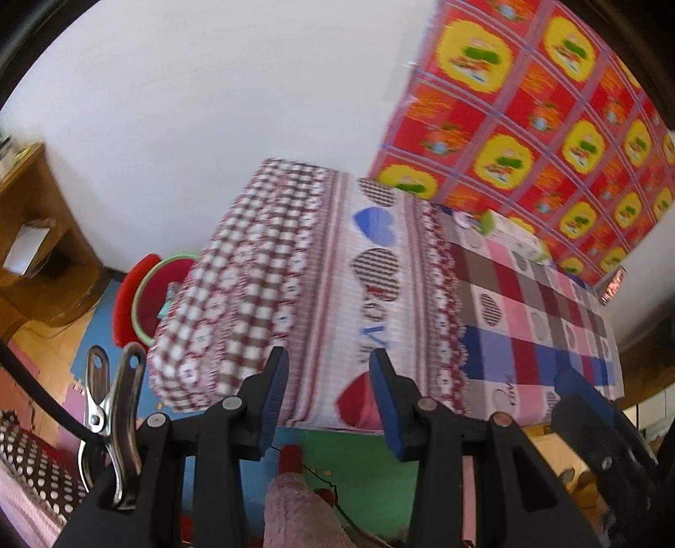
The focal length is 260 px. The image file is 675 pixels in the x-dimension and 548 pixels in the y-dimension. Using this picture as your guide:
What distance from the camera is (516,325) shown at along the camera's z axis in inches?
13.80

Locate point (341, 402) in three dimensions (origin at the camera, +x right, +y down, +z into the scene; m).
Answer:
(0.014, 0.115, 0.241)

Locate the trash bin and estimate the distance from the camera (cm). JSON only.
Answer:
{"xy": [146, 295], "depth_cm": 54.6}

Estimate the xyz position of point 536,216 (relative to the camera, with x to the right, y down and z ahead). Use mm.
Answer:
(466, -160, 421)

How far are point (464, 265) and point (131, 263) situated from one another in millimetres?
1128

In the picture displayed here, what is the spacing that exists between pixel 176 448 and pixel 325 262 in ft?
0.922

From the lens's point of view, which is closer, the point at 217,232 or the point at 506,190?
the point at 217,232

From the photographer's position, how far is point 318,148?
16.07 inches

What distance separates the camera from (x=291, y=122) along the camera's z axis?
369 millimetres

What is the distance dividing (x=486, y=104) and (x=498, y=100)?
24 mm

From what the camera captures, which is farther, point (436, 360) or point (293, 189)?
point (293, 189)

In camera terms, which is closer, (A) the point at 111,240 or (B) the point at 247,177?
(B) the point at 247,177

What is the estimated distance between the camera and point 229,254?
0.983 feet

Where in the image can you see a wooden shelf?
[38,236]

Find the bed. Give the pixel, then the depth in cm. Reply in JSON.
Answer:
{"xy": [380, 295], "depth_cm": 32.0}

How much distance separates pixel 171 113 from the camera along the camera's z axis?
1.124 ft

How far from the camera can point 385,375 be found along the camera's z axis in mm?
95

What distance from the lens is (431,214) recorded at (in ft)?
1.435

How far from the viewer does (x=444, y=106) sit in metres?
0.290

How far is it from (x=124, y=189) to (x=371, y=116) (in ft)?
2.132
